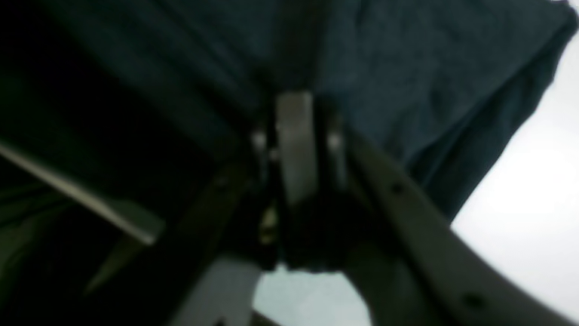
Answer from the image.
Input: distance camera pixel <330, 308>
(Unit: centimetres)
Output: About 15.5 centimetres.
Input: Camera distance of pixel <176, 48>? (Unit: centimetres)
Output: Roughly 13.0 centimetres from the viewpoint.
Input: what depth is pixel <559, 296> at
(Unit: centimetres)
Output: I'd estimate 17.3 centimetres.
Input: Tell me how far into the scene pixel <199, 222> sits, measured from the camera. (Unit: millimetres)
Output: It's 75 millimetres away.
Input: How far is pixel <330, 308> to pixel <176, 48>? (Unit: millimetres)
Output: Roughly 106 millimetres in a straight line.
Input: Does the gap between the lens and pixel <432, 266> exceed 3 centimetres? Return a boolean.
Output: True
